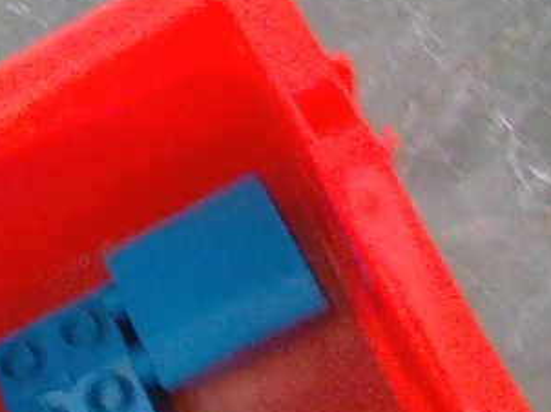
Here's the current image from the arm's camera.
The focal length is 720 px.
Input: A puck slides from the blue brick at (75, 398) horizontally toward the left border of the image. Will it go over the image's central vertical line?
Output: No.
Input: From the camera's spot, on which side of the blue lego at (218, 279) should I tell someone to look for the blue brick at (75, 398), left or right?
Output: Left.
